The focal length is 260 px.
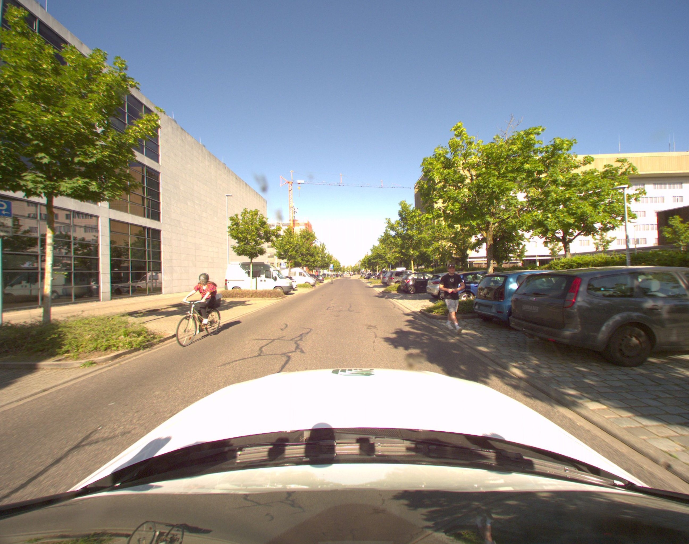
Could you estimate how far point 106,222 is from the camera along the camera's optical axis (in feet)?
54.7

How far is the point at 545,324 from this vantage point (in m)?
4.39

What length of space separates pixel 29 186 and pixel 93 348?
11.5ft

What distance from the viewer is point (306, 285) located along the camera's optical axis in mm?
29838

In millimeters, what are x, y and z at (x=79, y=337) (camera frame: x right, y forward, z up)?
(-5665, 5414, -1392)

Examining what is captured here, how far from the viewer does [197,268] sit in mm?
26275

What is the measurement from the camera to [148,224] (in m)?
20.1

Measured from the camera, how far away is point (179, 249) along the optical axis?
2370 cm

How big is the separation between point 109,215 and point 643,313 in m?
24.3

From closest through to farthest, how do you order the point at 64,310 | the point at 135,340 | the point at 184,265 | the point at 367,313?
1. the point at 135,340
2. the point at 367,313
3. the point at 64,310
4. the point at 184,265

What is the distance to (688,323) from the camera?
3882 mm

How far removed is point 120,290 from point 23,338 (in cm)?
2483

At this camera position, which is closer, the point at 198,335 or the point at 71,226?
the point at 198,335

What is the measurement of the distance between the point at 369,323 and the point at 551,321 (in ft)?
14.9

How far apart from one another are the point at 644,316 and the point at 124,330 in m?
9.53

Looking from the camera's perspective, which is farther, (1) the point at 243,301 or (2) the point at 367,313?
(1) the point at 243,301

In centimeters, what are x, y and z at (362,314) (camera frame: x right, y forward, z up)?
(51, 961, -161)

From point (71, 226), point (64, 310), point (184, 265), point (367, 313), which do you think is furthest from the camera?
point (184, 265)

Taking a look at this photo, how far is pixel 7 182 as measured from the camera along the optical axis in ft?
16.7

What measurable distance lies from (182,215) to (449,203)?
24655mm

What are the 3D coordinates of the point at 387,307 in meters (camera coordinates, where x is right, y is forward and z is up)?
(1.71, 11.39, -1.63)

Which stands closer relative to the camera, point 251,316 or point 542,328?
point 542,328

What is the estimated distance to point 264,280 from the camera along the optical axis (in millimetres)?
19572
